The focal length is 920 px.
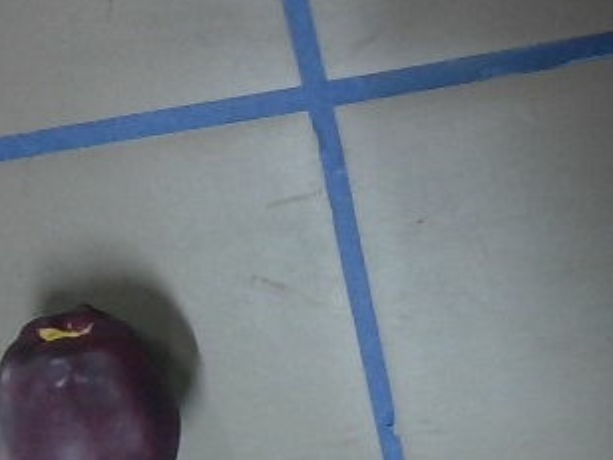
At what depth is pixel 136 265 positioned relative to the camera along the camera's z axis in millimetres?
406

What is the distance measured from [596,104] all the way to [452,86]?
5.6 centimetres

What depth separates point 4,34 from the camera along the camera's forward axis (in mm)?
378

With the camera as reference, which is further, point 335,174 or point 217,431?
point 217,431

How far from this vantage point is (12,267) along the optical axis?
1.355ft

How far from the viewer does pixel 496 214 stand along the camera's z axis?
0.379 m

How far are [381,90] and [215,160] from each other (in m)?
0.073

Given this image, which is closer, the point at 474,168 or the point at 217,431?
the point at 474,168

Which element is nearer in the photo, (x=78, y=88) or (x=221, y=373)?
(x=78, y=88)

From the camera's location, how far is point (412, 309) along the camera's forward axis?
0.398 meters

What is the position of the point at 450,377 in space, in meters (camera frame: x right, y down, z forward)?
(0.065, 0.066, 0.407)

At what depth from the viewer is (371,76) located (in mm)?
366

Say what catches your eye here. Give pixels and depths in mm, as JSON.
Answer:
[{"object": "maroon apple", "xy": [84, 421], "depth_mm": 365}]

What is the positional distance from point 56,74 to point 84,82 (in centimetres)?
1.1

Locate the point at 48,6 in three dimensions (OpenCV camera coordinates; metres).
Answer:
(-0.099, -0.085, 0.372)

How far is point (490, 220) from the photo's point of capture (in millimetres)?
380

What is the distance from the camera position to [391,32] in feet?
1.181

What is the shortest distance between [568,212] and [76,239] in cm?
20.8
